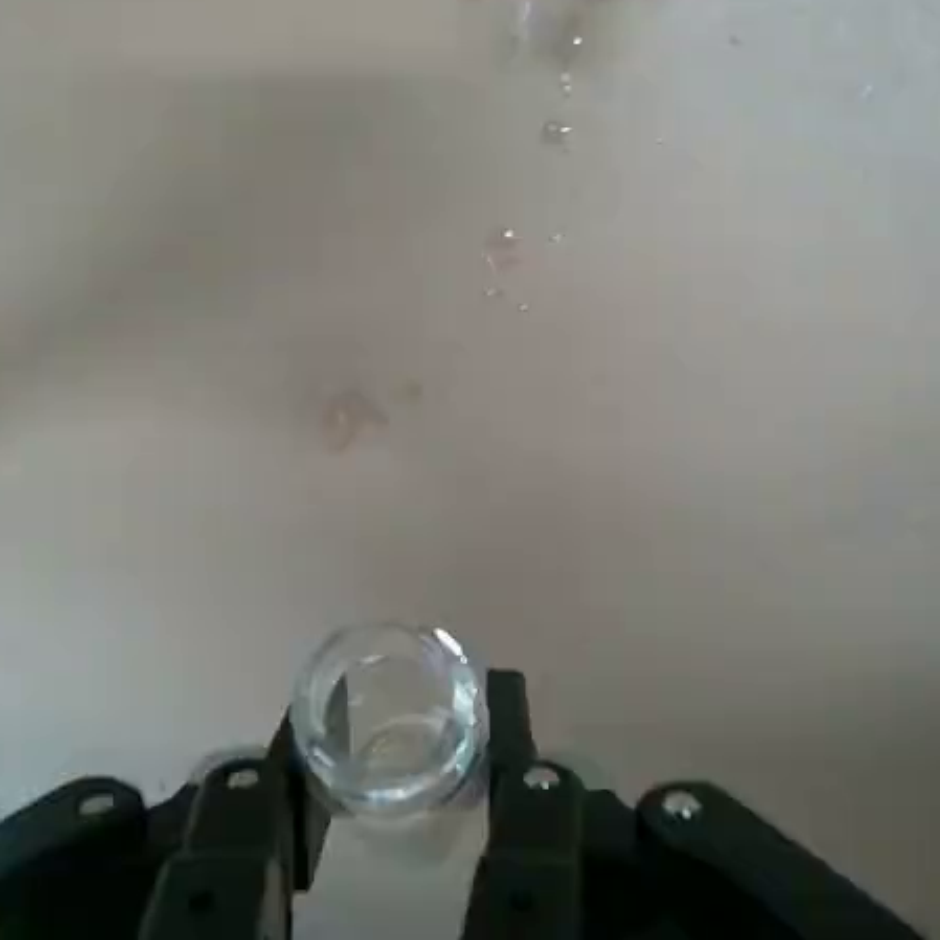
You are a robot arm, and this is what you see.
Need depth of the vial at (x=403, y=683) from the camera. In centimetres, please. It's roughly 13.4 centimetres from the lens.
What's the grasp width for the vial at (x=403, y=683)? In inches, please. Best guess: 1.2 inches.
